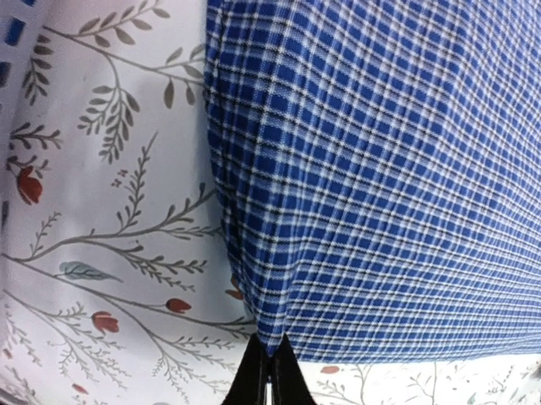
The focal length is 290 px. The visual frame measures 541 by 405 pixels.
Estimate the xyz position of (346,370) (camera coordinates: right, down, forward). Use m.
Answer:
(0.035, 0.078, 0.111)

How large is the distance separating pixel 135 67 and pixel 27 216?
6.4 centimetres

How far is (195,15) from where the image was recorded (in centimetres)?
6.7

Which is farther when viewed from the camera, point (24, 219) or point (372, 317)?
point (372, 317)

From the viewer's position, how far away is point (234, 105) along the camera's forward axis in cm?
7.3

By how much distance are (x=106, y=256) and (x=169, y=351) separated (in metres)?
0.046

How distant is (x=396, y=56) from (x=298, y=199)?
0.055 meters

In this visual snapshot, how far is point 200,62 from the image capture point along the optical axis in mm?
71

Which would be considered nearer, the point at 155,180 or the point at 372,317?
the point at 155,180

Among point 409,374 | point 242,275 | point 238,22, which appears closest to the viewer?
point 238,22

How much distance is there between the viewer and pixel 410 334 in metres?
0.106

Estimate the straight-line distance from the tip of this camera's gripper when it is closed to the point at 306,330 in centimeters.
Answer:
1.5

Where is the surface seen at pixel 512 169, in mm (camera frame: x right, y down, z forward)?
(103, -12, 91)

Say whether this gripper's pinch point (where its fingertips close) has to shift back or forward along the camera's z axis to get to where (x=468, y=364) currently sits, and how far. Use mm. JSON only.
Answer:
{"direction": "forward", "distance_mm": 35}

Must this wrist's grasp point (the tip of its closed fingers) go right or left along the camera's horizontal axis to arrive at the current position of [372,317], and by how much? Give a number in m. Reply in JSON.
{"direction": "right", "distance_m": 0.040}

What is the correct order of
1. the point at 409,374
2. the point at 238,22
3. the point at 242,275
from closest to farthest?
1. the point at 238,22
2. the point at 242,275
3. the point at 409,374

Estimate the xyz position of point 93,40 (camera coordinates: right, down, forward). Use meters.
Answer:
(-0.051, -0.046, 0.065)

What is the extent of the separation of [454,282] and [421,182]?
5.3 cm

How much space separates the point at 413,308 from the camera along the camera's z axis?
102 millimetres

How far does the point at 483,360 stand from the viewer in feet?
0.433

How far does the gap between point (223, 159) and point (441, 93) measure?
2.91 inches

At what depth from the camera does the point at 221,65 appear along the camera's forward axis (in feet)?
0.233

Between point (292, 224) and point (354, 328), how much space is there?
2.13 inches

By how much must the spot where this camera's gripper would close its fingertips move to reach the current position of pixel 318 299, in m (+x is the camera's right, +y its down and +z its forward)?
(0.017, -0.017, 0.002)

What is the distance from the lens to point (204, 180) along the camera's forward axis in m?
0.081

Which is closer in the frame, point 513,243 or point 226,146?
point 226,146

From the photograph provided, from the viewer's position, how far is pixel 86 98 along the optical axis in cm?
7.0
